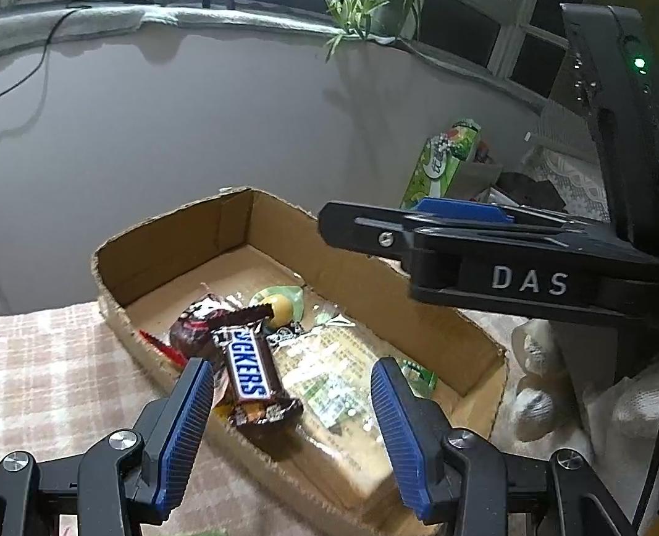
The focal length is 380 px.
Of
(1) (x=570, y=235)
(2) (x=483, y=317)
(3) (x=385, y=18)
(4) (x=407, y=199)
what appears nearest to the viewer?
(1) (x=570, y=235)

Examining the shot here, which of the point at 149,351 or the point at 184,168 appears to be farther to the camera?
the point at 184,168

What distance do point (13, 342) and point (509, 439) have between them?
1.271ft

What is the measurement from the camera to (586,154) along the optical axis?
118.4cm

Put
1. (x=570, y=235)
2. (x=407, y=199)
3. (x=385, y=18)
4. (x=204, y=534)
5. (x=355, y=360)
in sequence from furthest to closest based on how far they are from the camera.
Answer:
(x=407, y=199), (x=385, y=18), (x=355, y=360), (x=204, y=534), (x=570, y=235)

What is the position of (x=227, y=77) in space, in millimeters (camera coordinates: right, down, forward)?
(-160, -312, 549)

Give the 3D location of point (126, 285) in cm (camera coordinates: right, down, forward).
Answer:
(-14.8, 1.3, 25.0)

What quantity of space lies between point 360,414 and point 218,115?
0.550 m

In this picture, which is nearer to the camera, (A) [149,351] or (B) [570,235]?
(B) [570,235]

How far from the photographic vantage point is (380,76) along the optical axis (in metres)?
0.686

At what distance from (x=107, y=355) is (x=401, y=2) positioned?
0.696m

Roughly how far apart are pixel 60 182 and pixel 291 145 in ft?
1.407

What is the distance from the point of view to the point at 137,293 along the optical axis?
26.3cm

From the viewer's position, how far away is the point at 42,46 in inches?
14.06

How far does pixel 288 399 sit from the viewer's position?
0.194 meters

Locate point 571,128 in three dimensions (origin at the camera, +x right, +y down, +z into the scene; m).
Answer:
(0.836, -0.465, 1.041)

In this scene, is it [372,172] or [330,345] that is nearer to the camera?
[330,345]

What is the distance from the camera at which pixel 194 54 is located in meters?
0.496

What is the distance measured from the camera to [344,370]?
0.226m

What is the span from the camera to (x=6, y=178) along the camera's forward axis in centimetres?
44.2

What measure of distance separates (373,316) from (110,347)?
205 millimetres

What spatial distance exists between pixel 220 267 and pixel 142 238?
0.085 m

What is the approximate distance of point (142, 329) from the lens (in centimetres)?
24.7
